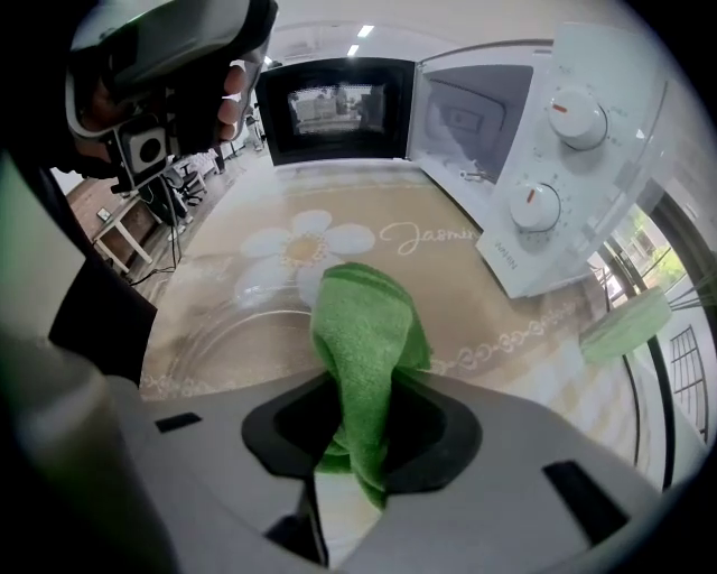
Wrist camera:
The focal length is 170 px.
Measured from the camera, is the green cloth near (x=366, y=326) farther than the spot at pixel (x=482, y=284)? no
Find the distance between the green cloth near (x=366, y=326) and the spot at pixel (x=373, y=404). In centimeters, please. 4.3 centimetres
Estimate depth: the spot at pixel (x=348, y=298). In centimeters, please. 9.7 centimetres
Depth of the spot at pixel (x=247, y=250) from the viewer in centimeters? 20.4 centimetres
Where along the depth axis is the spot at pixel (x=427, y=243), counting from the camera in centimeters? 20.9 centimetres
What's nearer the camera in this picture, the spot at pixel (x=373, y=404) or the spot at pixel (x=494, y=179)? the spot at pixel (x=373, y=404)
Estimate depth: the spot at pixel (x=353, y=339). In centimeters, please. 8.9 centimetres
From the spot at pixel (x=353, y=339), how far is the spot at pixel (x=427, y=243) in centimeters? 17.2 centimetres
